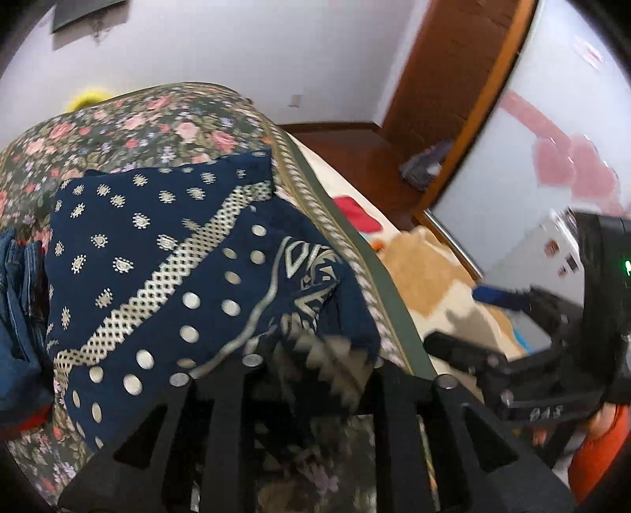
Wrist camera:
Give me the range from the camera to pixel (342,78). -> 1.388 meters.
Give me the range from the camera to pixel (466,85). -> 1.100 meters.
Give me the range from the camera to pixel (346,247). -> 0.277 meters.
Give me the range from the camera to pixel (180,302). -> 0.099 meters.
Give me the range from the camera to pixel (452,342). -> 0.132 meters.
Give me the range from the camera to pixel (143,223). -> 0.107 meters.
